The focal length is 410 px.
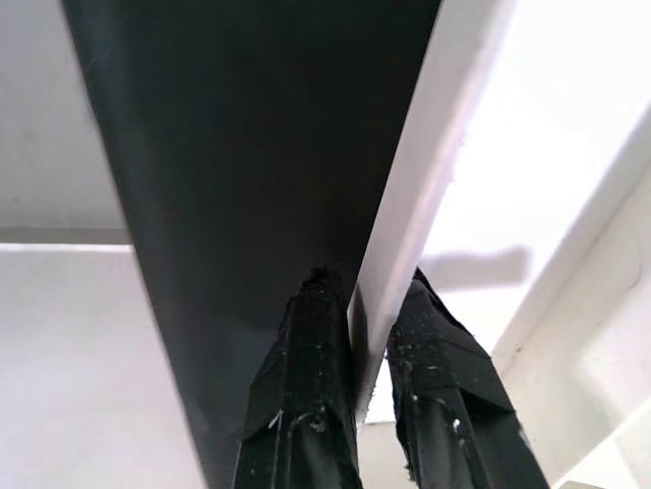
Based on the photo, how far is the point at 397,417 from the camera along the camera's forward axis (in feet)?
0.22

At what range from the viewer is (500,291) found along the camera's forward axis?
17.2 cm

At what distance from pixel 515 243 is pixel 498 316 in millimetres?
40

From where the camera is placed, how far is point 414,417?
0.06 metres

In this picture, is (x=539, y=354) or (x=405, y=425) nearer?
(x=405, y=425)

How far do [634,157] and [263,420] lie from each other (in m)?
0.16

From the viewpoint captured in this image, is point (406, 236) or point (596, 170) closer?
point (406, 236)

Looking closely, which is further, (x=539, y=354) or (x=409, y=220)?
(x=539, y=354)

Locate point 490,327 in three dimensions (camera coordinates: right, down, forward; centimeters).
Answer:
(7.6, 4.0, 18.7)

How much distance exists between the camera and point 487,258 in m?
0.16

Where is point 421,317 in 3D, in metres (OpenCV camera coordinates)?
(0.016, 0.013, 0.070)

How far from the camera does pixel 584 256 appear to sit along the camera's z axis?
16.9cm

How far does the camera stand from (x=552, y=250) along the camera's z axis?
0.16 meters

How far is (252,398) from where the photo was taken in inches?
2.64

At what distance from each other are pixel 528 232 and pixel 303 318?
0.12m

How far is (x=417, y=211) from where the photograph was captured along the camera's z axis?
0.06 meters

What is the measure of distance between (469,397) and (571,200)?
0.393 ft

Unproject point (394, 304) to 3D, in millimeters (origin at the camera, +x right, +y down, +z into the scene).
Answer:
(12, 11, 71)

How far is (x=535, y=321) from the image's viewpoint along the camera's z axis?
18.7 cm
